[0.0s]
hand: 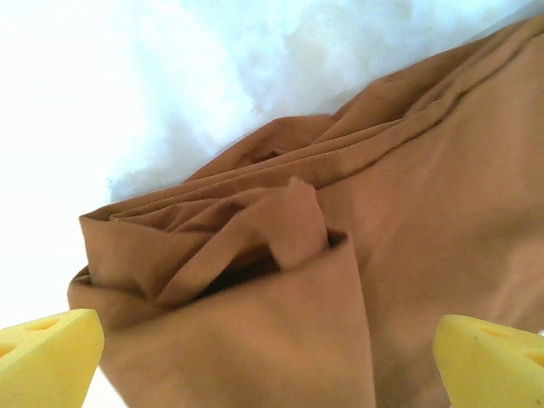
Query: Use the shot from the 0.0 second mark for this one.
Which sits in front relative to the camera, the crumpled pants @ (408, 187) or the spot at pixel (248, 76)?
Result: spot at pixel (248, 76)
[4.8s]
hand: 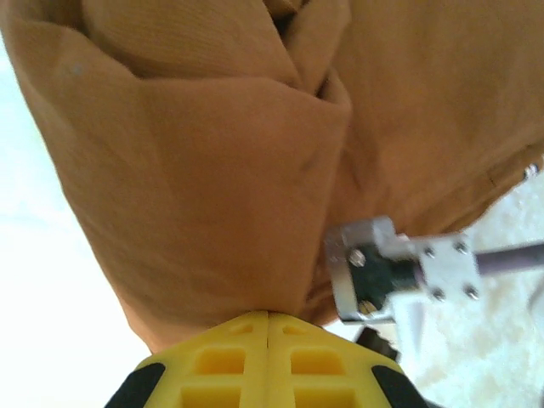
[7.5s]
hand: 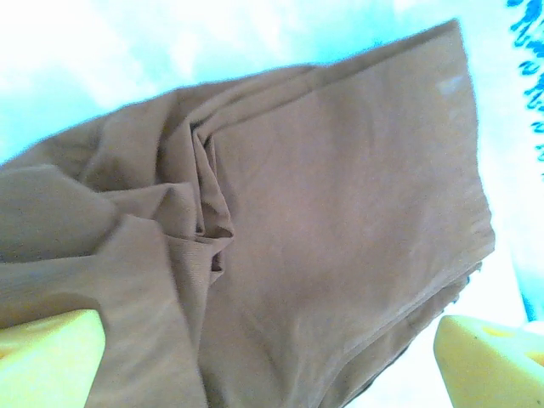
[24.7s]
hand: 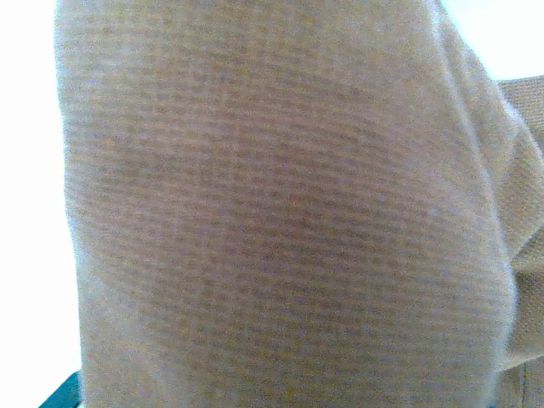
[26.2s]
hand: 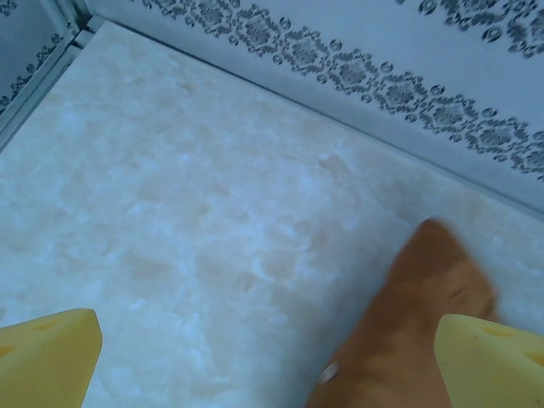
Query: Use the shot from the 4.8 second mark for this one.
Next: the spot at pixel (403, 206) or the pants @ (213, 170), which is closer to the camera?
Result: pants @ (213, 170)
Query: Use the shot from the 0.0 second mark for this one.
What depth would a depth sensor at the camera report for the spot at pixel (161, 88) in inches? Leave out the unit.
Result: 7
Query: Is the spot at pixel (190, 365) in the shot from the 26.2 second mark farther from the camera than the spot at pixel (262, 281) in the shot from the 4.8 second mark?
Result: yes
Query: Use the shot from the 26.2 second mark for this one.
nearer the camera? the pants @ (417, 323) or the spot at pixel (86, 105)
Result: pants @ (417, 323)
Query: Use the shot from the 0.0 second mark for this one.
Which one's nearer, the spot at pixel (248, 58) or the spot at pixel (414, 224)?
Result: spot at pixel (248, 58)
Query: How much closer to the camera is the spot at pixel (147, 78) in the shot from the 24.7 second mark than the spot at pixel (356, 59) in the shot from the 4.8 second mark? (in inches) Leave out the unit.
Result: 6
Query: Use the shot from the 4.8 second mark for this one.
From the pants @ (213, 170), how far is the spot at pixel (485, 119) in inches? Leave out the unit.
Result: 9
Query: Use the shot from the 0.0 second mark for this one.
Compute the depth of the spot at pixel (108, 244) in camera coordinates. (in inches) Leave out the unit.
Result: 6
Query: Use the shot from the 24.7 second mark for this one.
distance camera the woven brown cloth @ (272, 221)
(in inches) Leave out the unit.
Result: 2
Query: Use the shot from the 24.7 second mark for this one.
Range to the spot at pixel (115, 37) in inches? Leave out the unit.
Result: 2
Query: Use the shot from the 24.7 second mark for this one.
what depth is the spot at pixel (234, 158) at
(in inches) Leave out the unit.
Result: 2
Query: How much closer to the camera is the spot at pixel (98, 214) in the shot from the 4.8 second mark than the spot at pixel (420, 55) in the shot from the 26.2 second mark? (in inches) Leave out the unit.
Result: 9
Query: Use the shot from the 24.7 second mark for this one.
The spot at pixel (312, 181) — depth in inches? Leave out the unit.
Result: 2
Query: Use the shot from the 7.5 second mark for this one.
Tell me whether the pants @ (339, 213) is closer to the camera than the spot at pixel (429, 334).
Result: yes
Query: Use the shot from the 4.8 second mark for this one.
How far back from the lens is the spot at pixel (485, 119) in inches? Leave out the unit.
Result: 9
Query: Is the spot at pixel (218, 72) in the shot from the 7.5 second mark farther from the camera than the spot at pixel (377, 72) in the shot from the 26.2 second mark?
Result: no
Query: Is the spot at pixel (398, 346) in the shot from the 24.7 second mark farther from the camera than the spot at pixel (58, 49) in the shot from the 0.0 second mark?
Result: no
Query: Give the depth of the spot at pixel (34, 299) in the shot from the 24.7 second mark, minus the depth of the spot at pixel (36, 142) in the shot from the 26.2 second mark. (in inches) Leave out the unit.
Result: -9
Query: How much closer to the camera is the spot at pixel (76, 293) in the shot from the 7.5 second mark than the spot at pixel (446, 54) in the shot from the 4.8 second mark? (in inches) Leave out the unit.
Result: 5
